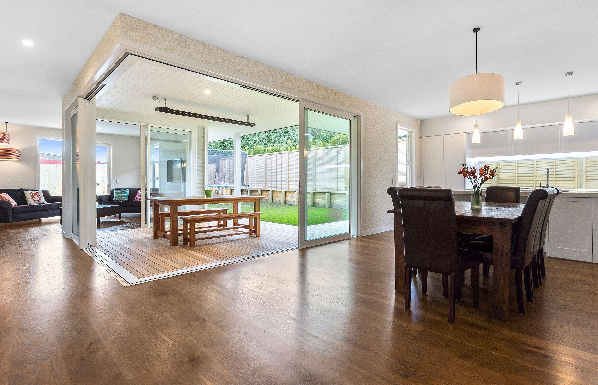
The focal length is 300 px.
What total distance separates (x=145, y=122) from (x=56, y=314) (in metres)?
5.19

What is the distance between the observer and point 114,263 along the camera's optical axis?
11.6 ft

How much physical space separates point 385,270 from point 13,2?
435 cm

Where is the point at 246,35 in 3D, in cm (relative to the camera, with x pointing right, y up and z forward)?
(-55, 166, 313)

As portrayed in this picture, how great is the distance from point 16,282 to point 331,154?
412cm

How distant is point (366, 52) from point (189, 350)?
138 inches

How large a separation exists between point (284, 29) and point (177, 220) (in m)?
3.13

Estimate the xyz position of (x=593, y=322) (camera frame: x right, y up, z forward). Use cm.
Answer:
(203, -90, 205)

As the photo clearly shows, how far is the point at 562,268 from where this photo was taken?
11.1 ft

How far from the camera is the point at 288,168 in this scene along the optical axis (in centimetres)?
1016

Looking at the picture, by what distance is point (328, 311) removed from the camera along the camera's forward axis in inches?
88.3

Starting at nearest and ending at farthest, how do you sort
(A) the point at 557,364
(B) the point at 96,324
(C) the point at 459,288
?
1. (A) the point at 557,364
2. (B) the point at 96,324
3. (C) the point at 459,288

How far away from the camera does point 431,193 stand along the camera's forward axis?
209cm

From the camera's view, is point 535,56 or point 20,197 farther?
point 20,197

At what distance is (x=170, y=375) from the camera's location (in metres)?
1.48

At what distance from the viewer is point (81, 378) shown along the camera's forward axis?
4.76 ft

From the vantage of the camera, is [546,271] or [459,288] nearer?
[459,288]

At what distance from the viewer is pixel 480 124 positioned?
624 cm

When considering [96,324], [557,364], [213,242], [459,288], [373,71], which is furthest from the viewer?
[213,242]

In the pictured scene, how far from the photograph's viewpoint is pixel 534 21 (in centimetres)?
286

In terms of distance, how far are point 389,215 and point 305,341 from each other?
4.92m

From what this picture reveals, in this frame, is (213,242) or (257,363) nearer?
(257,363)

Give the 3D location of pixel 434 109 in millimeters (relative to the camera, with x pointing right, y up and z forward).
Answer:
(2796, 1727, 6148)
